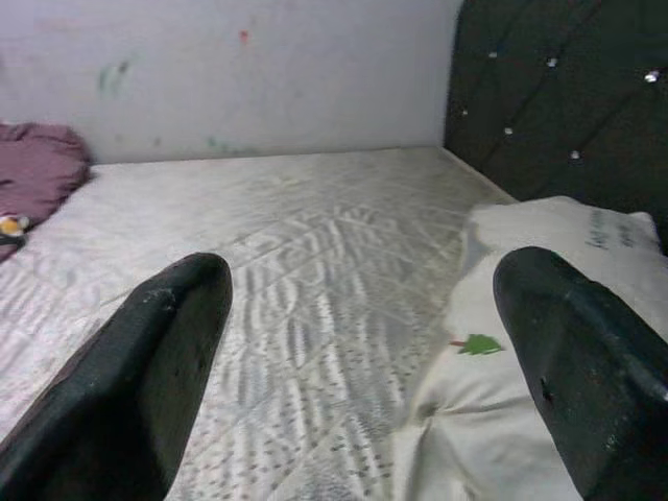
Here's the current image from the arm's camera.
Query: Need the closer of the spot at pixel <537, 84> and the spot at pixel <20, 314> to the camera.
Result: The spot at pixel <20, 314>.
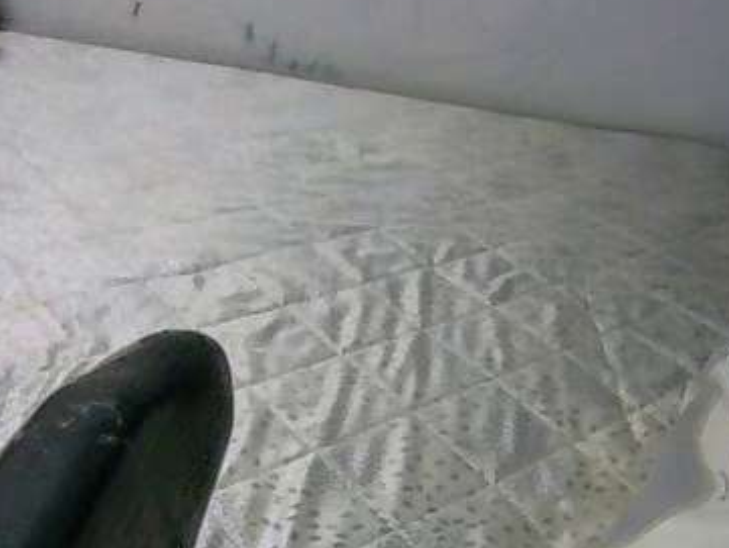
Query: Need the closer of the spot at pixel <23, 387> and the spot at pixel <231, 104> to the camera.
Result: The spot at pixel <23, 387>.
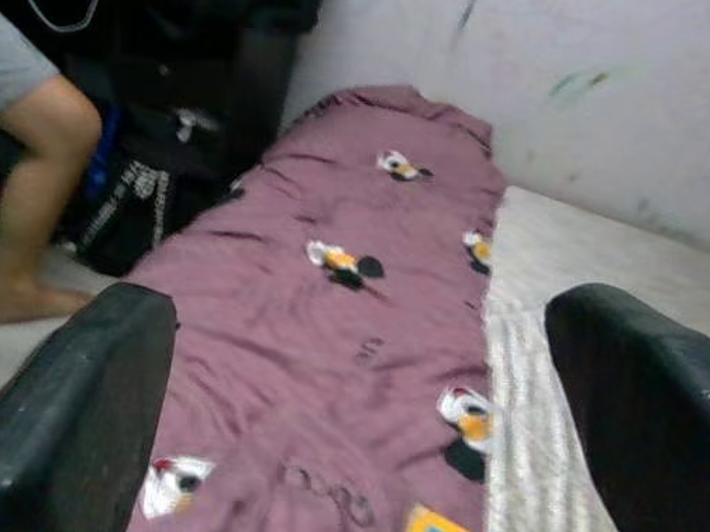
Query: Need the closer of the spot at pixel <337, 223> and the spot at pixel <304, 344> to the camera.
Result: The spot at pixel <304, 344>.
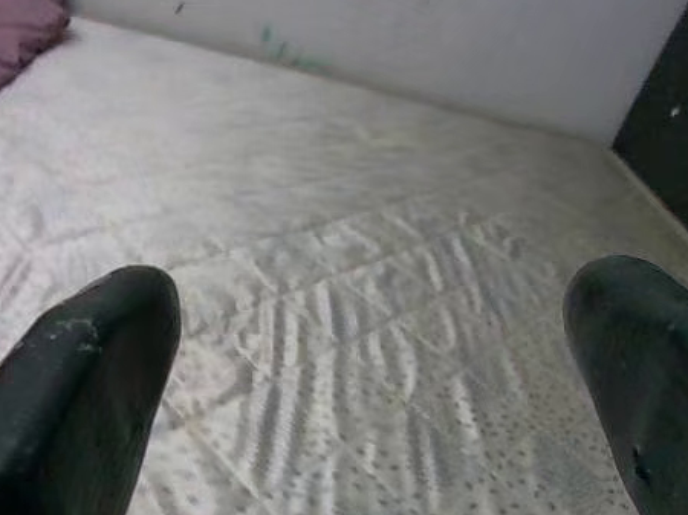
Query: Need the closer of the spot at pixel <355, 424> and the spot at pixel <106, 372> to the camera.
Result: The spot at pixel <106, 372>.
